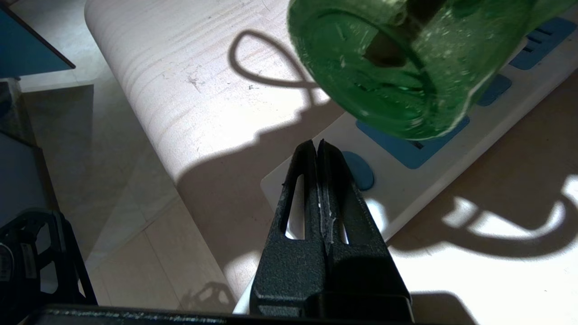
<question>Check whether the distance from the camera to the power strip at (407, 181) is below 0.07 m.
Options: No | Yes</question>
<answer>No</answer>
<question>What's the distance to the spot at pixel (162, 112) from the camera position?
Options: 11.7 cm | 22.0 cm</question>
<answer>22.0 cm</answer>
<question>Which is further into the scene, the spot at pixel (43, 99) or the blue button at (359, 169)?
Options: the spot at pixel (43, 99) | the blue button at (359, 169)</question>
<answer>the spot at pixel (43, 99)</answer>
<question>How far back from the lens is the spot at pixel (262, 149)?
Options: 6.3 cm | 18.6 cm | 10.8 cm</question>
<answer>18.6 cm</answer>
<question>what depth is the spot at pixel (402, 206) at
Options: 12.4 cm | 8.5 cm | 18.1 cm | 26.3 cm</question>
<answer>12.4 cm</answer>
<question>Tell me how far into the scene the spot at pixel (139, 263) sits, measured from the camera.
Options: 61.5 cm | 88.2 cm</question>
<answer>88.2 cm</answer>
